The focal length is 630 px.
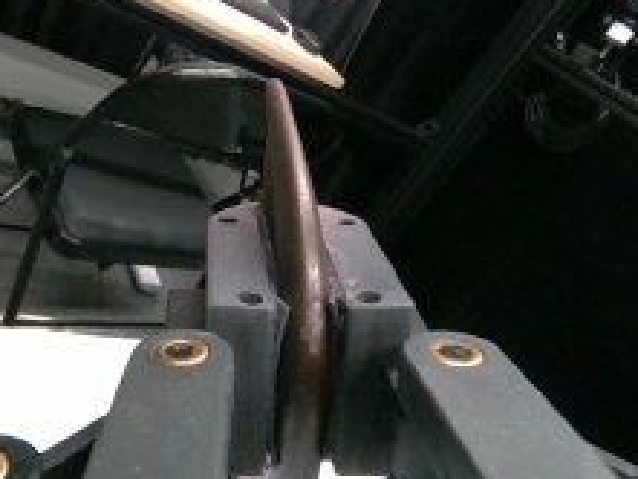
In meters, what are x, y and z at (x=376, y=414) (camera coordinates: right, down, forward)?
(0.008, 0.024, 0.088)

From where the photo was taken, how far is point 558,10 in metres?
1.286

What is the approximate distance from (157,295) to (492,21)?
40.30 inches

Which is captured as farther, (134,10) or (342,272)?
(134,10)

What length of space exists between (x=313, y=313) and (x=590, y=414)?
1266 mm

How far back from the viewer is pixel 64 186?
1014mm

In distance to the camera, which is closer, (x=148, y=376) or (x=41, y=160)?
(x=148, y=376)

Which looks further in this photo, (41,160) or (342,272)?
(41,160)

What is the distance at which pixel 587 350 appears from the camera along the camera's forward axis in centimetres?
123.2

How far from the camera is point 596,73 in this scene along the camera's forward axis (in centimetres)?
128.2

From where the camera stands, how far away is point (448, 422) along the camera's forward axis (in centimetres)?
6.6

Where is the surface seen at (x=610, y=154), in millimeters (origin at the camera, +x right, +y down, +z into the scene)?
(540, -158, 1255)

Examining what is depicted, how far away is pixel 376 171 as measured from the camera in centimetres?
150.2

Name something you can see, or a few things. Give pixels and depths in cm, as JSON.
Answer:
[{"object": "utensil", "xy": [290, 186], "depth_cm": 10.1}]

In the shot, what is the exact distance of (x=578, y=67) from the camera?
1.281 meters

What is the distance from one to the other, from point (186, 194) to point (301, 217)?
3.892ft

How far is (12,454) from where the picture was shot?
57 millimetres

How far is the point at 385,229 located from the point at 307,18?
1.891 feet
